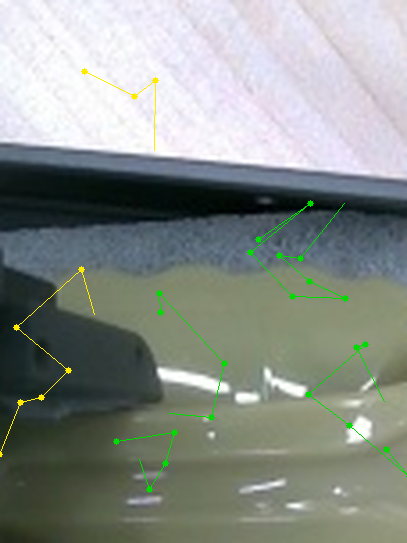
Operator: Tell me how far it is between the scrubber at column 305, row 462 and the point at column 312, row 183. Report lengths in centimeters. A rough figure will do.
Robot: About 5 cm
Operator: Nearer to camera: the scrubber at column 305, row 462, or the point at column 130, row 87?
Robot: The scrubber at column 305, row 462
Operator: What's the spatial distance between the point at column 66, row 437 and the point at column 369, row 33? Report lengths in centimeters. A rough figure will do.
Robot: About 11 cm
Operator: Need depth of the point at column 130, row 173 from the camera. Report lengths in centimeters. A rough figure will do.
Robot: About 12 cm
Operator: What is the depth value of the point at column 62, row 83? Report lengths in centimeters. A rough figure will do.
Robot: About 16 cm
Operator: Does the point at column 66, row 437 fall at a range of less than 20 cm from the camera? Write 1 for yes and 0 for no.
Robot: 1
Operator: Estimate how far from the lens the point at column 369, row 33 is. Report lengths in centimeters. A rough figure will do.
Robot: About 16 cm
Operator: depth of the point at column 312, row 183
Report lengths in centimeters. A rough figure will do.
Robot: About 12 cm
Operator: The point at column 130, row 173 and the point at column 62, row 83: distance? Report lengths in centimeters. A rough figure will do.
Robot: About 5 cm
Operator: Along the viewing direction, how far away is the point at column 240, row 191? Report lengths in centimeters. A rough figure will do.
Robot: About 13 cm
